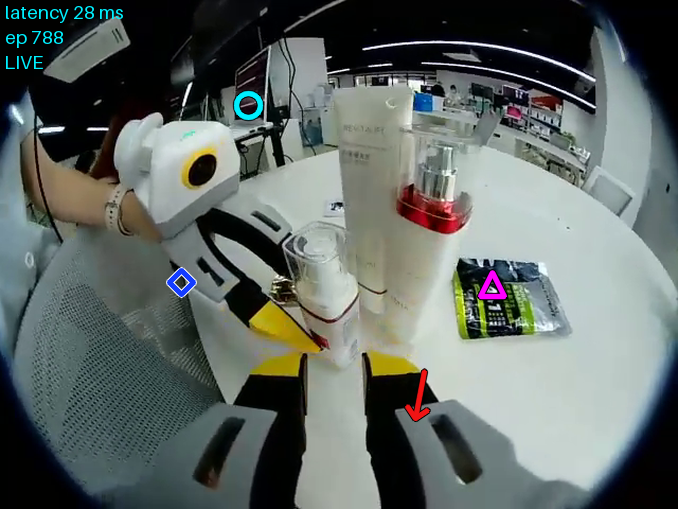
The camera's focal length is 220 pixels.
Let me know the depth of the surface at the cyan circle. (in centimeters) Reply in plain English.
Close to 56.0 cm.
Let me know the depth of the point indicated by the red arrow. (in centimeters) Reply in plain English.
Maybe 5.2 cm.
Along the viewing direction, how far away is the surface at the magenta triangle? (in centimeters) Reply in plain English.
20.7 cm or so.
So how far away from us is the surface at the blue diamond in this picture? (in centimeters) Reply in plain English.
26.0 cm from the camera.
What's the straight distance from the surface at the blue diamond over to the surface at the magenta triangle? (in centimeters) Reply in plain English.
40.0 cm or so.
